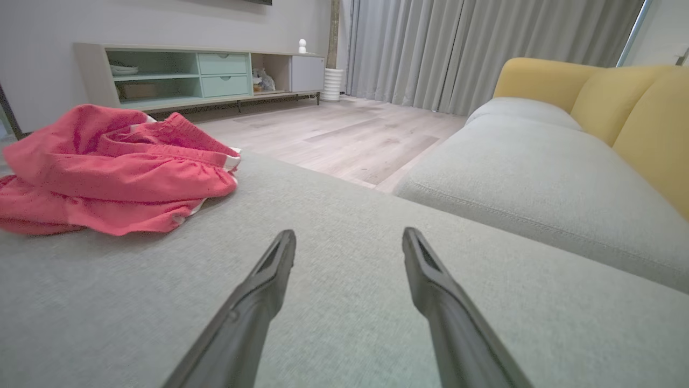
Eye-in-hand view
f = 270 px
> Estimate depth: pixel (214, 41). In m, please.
2.138
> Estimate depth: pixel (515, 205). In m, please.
0.461
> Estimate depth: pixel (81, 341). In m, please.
0.160
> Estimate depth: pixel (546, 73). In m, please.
2.039
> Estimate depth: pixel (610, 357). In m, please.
0.170
